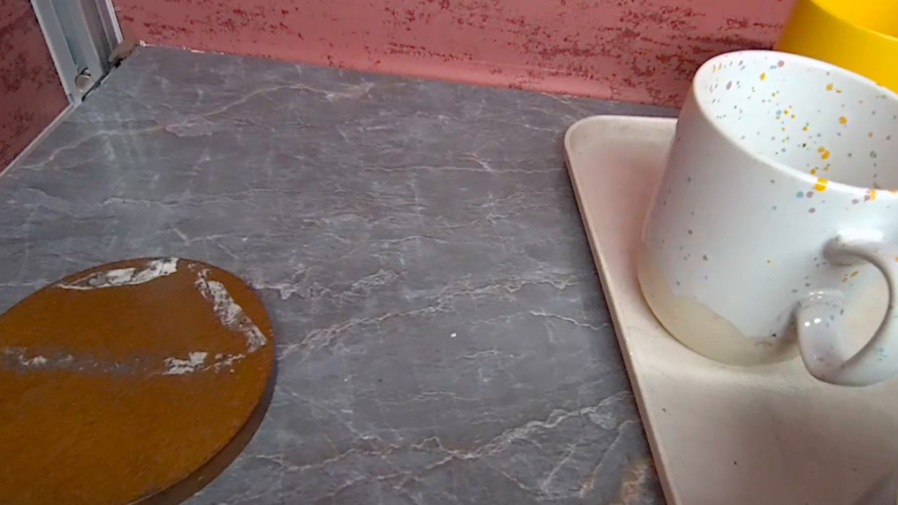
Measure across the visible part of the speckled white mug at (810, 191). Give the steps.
Real size ≈ 11.2 cm
Edge pixels: (779, 357), (835, 66)
Size in the image = sqrt((835 - 779)^2 + (357 - 66)^2) = 296 px
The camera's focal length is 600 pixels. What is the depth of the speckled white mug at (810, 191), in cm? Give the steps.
Depth = focal length * real size / size in the image = 600 * 11.2 / 296 = 22.7 cm
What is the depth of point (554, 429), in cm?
23.0
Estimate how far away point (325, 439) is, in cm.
21.9
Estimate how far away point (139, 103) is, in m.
0.36
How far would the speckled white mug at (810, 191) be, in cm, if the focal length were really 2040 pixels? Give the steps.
Depth = focal length * real size / size in the image = 2040 * 11.2 / 296 = 77.2 cm
